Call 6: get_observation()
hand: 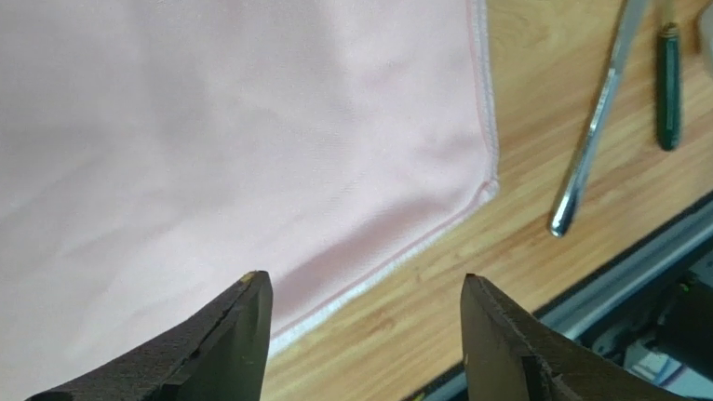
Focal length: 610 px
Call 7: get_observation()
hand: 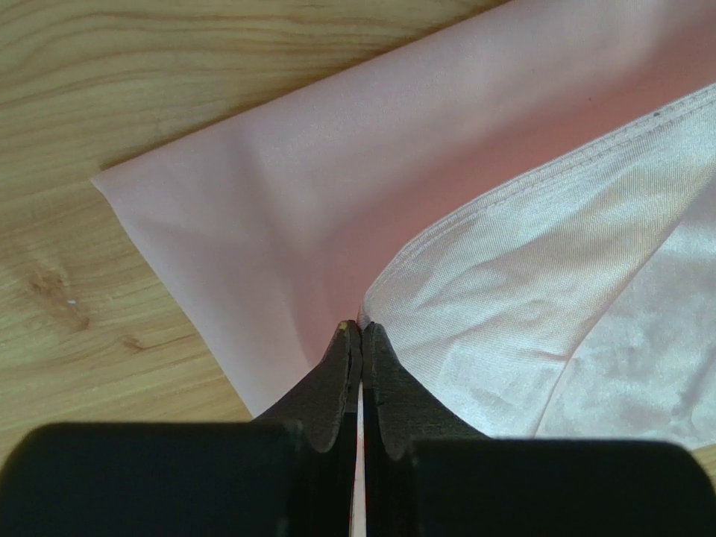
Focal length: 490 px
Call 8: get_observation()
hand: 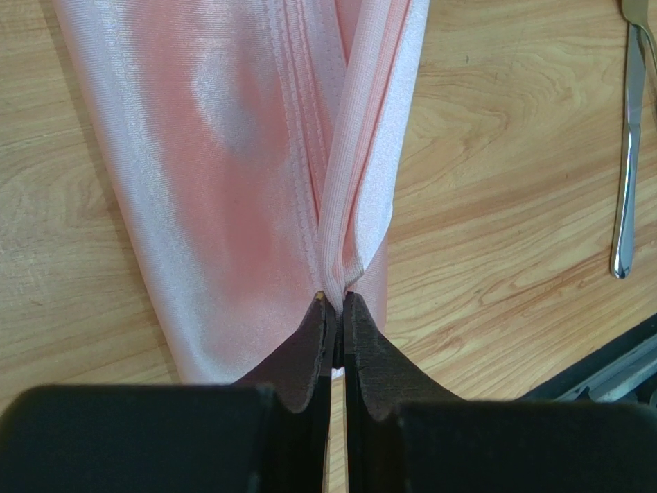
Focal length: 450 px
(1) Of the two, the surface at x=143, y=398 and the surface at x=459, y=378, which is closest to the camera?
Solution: surface at x=143, y=398
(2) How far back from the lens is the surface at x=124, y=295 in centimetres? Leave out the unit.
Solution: 16.5
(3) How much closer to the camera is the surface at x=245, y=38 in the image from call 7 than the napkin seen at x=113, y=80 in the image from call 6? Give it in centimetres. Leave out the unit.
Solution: 2.6
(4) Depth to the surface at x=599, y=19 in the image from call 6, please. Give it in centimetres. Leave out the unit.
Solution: 29.1
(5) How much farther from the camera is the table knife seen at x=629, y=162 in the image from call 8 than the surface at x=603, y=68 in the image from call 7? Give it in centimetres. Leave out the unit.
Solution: 10.8
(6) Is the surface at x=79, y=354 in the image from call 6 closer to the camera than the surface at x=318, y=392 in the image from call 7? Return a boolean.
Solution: false
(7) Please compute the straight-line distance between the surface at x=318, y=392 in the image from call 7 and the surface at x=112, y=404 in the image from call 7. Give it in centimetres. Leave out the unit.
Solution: 14.4
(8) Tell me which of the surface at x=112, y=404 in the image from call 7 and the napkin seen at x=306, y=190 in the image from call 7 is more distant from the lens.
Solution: surface at x=112, y=404 in the image from call 7
